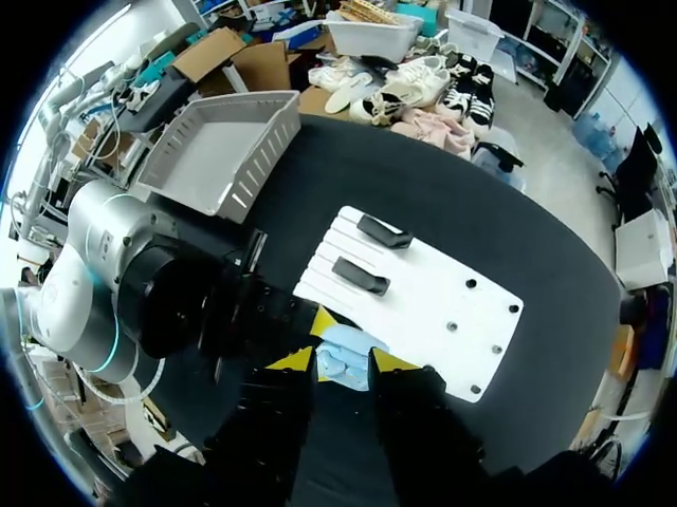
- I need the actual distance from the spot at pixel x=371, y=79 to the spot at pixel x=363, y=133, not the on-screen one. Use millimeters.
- 534 mm
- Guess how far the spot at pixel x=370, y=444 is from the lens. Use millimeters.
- 240 mm
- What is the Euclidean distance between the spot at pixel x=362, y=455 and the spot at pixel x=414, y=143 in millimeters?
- 499 mm
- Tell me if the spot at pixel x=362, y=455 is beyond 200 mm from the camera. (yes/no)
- Yes
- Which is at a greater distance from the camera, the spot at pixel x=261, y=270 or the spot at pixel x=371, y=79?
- The spot at pixel x=371, y=79
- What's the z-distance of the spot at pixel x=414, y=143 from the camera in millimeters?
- 320 mm
